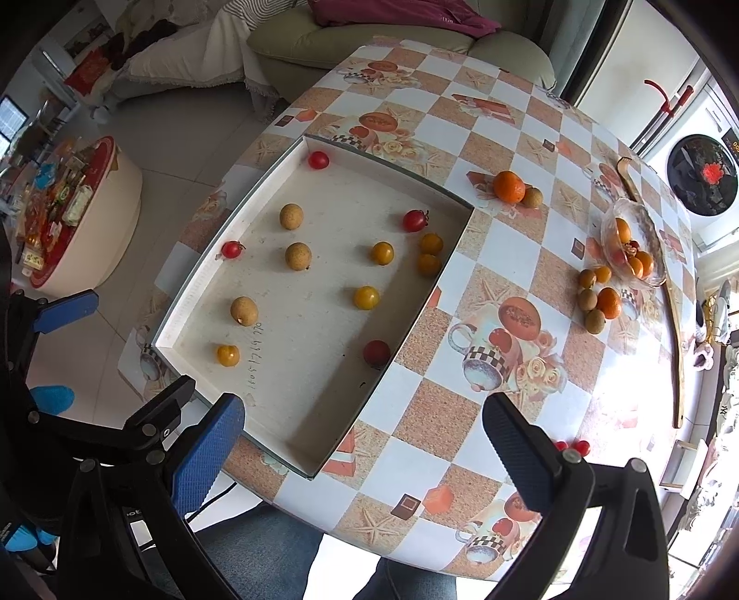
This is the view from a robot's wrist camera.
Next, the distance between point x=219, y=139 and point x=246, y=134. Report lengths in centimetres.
roughly 15cm
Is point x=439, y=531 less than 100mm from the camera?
no
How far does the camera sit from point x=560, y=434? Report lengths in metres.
roughly 0.23m
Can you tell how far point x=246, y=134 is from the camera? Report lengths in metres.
roughly 1.02m
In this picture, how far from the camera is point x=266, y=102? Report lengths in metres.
roughly 0.94m
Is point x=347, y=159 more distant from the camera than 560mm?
no
